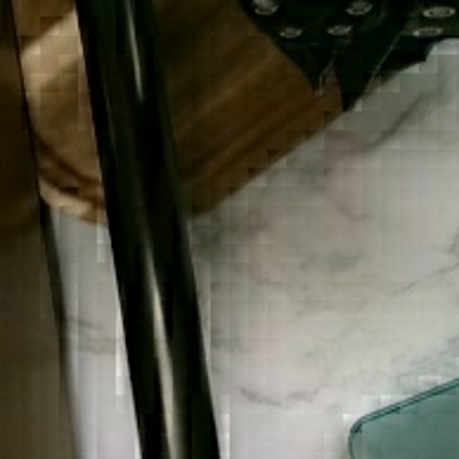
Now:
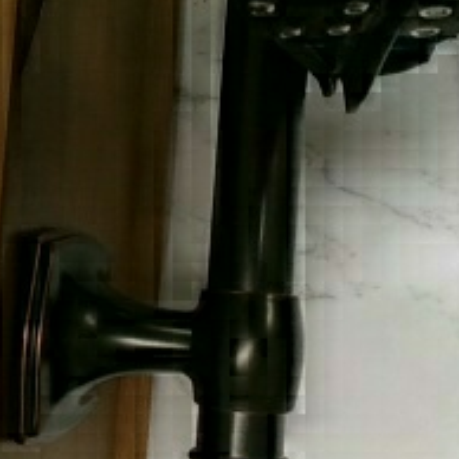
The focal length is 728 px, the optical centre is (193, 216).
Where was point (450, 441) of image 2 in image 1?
out of view
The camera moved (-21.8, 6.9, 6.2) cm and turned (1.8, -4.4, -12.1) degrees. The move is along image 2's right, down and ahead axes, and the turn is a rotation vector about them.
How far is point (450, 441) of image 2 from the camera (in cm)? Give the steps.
In image 1: out of view, so can't triangulate
Depth ≈ 23.5 cm
